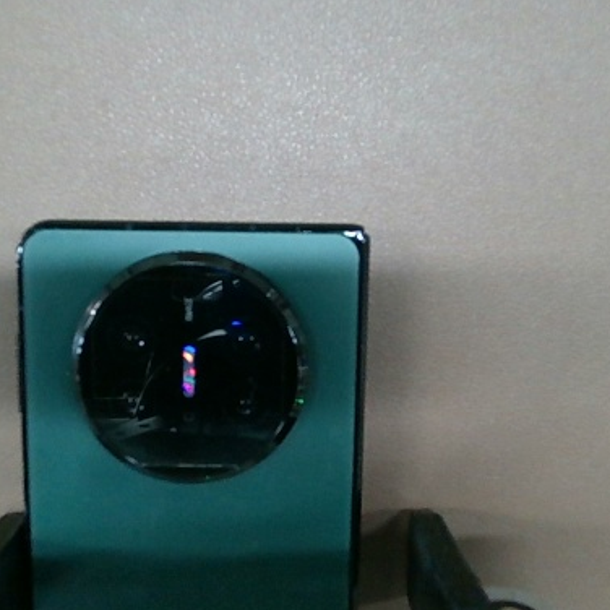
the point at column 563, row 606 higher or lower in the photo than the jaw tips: Lower.
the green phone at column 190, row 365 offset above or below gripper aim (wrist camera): Up by 51 millimeters.
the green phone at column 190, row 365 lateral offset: Left by 4 millimeters.
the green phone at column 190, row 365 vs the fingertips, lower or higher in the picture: Higher.
